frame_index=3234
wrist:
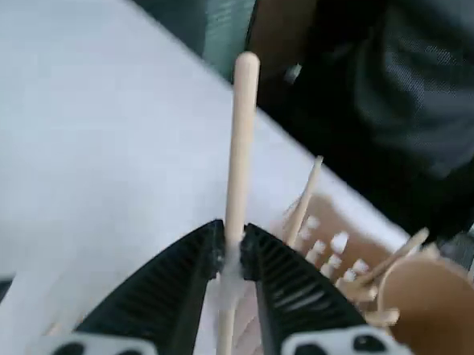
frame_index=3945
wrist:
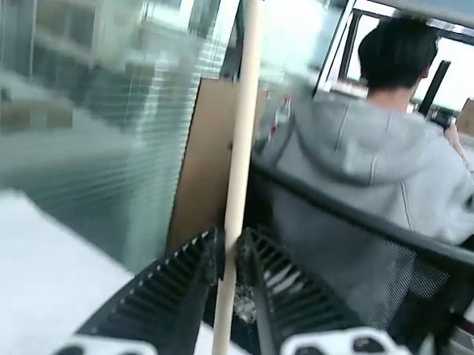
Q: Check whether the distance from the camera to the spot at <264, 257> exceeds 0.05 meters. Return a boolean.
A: true
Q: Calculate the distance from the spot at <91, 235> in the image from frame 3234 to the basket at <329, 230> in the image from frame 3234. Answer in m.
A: The distance is about 0.223 meters.
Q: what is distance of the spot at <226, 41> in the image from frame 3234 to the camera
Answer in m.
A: Approximately 1.095 meters.
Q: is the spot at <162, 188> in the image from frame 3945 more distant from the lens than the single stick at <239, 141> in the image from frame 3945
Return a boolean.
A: true
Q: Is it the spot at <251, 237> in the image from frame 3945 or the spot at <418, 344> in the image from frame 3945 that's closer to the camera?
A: The spot at <251, 237> in the image from frame 3945 is closest.
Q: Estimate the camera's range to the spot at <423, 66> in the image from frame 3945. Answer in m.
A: It's 0.859 meters away.
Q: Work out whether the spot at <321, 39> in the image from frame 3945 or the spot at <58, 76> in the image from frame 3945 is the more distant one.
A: Looks like the spot at <321, 39> in the image from frame 3945.
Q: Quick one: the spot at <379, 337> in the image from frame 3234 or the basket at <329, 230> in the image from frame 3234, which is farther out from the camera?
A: Looks like the basket at <329, 230> in the image from frame 3234.
